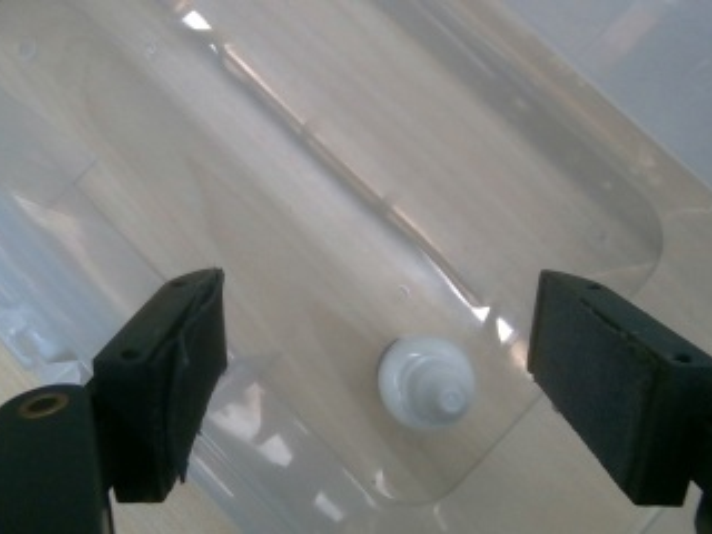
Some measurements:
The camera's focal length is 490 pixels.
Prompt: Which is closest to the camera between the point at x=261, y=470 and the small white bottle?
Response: the small white bottle

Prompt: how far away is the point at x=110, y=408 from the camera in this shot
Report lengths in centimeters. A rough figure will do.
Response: 7 centimetres

